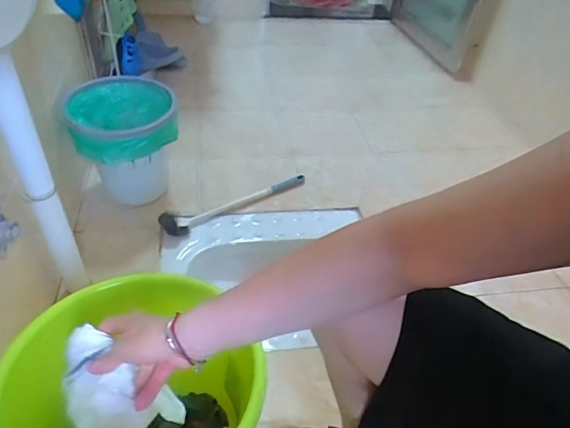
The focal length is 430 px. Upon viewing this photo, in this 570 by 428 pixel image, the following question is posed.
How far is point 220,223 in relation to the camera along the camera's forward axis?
115.9cm

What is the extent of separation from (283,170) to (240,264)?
41.1 cm

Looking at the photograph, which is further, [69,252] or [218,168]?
[218,168]

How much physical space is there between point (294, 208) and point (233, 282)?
0.29m

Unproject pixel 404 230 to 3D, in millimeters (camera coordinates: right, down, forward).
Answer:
(101, 14, 360)

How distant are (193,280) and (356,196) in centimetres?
76.9

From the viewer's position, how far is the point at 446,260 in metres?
0.34

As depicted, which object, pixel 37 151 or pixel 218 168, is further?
pixel 218 168

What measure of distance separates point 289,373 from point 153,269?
0.42 m

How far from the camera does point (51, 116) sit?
3.115ft

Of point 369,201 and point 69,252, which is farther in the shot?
point 369,201

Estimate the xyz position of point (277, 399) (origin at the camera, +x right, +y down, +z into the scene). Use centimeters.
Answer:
(-1.5, 35.8, 83.0)

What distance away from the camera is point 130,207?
1.13 m

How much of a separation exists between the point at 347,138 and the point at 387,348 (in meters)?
1.11

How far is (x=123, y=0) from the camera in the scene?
4.029 feet

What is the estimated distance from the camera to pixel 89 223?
1075 mm

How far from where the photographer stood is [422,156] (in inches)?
59.56

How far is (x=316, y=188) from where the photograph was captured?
129.8cm

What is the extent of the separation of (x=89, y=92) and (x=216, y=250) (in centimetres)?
55.0

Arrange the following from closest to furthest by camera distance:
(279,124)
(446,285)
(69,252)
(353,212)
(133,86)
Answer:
(446,285), (69,252), (133,86), (353,212), (279,124)

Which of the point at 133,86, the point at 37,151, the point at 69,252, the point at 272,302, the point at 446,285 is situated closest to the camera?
the point at 446,285

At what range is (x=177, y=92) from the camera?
5.498 ft

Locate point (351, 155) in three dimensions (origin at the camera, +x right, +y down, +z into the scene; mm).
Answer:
(230, -202, 1479)
